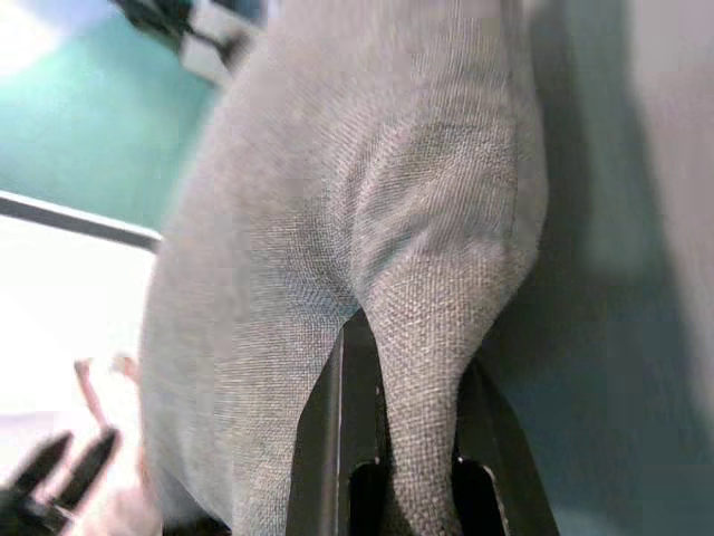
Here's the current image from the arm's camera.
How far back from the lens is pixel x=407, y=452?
Maybe 6.6 centimeters.
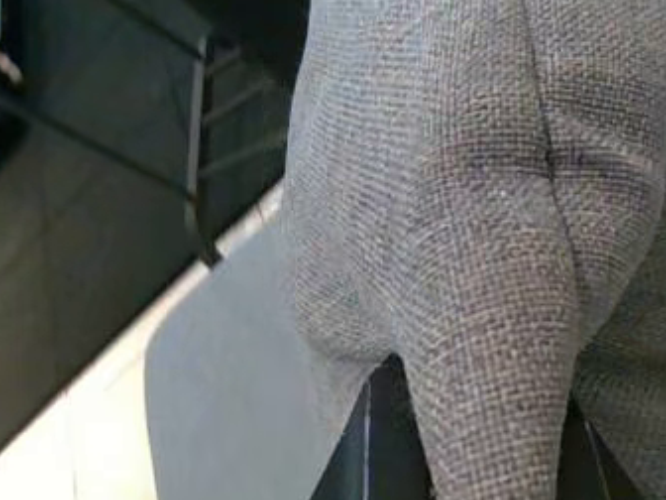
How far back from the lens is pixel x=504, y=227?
Maybe 8.3 centimeters.
